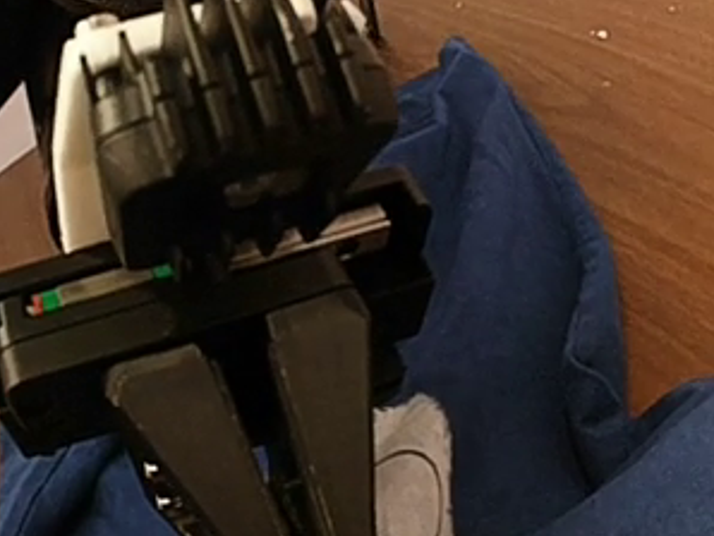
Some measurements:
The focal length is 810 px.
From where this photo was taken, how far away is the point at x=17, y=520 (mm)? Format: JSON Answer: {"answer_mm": 312}
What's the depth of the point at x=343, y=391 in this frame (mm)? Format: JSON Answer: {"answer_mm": 150}
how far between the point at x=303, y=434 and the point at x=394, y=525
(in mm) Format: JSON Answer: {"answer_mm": 52}
